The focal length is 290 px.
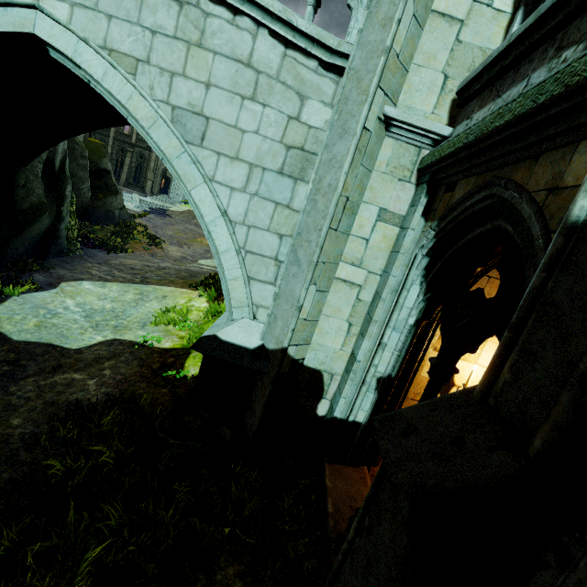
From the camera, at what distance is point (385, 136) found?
4102 millimetres

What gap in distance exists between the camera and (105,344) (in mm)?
6738

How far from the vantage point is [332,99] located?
427 centimetres

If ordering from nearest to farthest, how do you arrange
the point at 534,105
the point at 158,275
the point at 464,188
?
the point at 534,105, the point at 464,188, the point at 158,275

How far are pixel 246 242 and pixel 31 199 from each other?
25.7ft

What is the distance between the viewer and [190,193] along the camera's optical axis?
461 centimetres

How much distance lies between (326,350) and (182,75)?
15.4 feet

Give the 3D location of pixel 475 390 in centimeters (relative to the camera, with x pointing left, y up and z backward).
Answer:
(-102, -54, -164)

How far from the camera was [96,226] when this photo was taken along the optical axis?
650 inches

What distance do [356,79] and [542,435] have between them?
13.8 feet

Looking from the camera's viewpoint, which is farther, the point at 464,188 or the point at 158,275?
the point at 158,275

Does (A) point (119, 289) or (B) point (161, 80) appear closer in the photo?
(B) point (161, 80)

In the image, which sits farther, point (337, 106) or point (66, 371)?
point (66, 371)

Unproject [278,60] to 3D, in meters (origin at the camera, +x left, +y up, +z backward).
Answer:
(0.22, 3.32, -4.19)

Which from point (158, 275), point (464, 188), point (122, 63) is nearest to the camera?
point (464, 188)

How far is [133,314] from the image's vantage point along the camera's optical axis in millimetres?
8477

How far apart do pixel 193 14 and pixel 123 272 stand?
31.3 ft

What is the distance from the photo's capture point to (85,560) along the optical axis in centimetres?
305

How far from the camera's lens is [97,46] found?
168 inches

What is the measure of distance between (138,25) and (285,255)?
3.86 meters

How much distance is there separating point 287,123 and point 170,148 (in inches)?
72.0

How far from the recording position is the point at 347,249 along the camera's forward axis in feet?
14.6

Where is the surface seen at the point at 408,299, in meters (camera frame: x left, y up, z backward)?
(-1.57, -0.08, -4.00)
